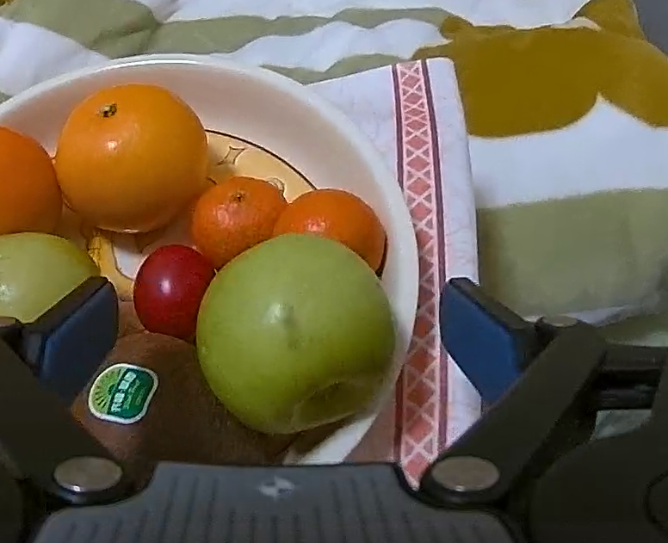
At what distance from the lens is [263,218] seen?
0.217m

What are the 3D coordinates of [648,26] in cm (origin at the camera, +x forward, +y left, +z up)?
(84.1, -48.7, 34.4)

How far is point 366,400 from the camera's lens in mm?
175

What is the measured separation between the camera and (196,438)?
168 millimetres

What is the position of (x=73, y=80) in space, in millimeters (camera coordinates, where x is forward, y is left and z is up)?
(248, 110, 78)

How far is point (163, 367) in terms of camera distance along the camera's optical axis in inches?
6.97

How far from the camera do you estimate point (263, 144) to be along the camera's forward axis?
259 mm

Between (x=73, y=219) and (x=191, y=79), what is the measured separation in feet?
0.252

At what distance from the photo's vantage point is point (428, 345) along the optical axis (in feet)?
0.714

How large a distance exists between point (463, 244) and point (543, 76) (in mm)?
227

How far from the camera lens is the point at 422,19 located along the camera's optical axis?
52.5cm

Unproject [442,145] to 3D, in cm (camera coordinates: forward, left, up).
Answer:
(27.2, -4.7, 5.3)

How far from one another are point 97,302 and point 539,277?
12.52 inches

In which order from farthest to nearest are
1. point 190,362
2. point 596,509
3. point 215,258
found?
1. point 215,258
2. point 190,362
3. point 596,509

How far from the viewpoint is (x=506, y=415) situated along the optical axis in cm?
7.6

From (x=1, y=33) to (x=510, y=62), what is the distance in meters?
0.459

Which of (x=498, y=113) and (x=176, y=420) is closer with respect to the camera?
(x=176, y=420)

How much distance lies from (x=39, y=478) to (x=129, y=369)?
119 mm

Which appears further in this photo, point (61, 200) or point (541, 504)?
point (61, 200)

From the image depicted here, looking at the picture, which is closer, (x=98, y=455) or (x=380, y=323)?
(x=98, y=455)

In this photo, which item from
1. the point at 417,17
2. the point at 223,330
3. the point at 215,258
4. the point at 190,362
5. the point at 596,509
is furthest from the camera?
the point at 417,17

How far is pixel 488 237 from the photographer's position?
15.52 inches

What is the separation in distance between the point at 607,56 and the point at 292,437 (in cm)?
36.0
